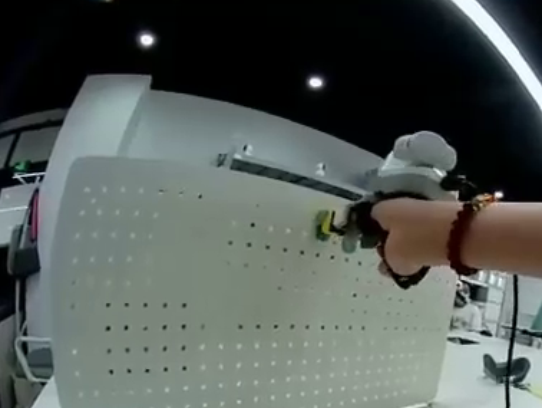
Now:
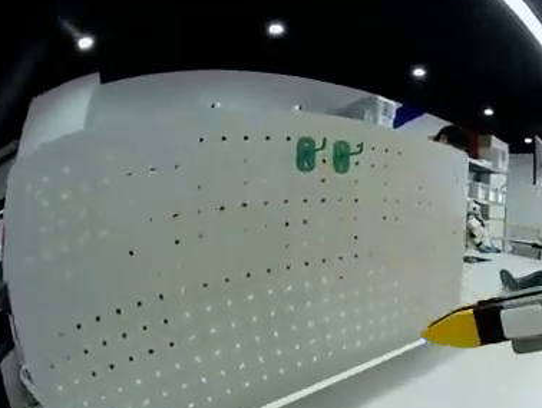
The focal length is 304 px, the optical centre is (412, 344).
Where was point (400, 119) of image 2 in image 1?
hidden
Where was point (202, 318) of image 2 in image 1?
[214, 353]
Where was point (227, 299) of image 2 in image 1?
[237, 342]
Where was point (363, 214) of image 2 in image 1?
[362, 291]
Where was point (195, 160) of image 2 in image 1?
[231, 217]
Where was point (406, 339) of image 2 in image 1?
[384, 407]
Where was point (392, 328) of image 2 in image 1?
[373, 394]
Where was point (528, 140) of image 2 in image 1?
hidden
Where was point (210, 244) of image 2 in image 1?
[231, 293]
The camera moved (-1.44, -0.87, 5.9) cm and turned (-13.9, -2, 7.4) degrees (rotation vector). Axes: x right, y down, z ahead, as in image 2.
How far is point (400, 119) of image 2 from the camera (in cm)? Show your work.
In image 1: hidden, so can't triangulate
Depth ~ 310.5 cm
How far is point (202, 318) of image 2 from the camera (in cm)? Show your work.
In image 1: (214, 353)
Lens distortion: too large to triangulate
Depth ~ 26.6 cm
